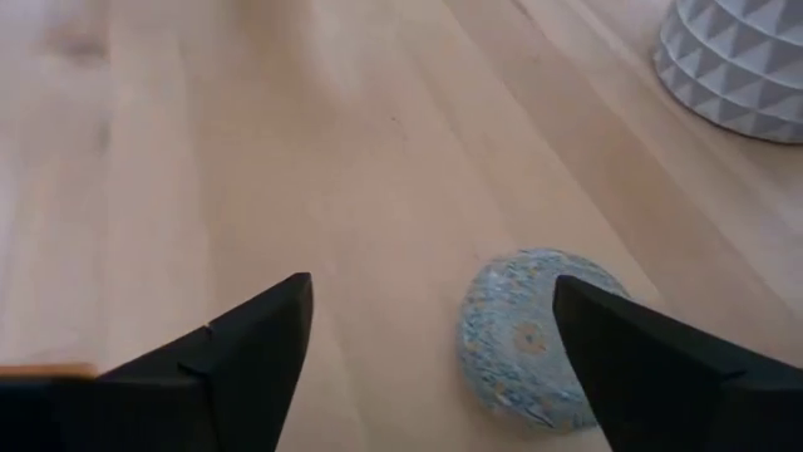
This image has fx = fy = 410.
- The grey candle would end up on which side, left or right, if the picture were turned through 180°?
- left
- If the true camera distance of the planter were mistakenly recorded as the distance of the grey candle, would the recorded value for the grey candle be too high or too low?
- too high
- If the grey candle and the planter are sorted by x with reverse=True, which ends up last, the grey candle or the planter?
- the grey candle
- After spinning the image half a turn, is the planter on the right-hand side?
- no
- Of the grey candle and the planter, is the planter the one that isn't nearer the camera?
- yes
